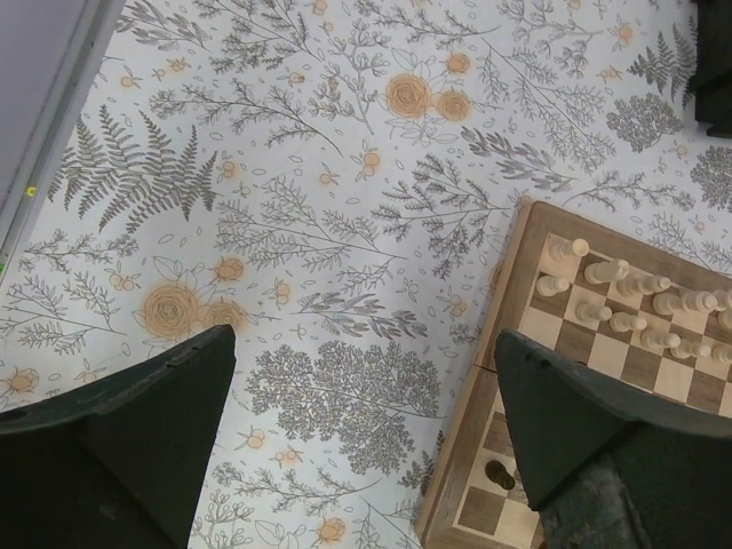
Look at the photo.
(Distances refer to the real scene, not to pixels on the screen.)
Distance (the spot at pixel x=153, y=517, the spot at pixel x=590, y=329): 35 centimetres.
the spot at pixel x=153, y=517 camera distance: 9 centimetres.
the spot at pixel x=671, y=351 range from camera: 36 centimetres.
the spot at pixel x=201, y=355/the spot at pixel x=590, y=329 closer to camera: The spot at pixel x=201, y=355.
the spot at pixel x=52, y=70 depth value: 35 centimetres.
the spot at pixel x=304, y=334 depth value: 36 centimetres.
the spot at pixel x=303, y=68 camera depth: 37 centimetres.
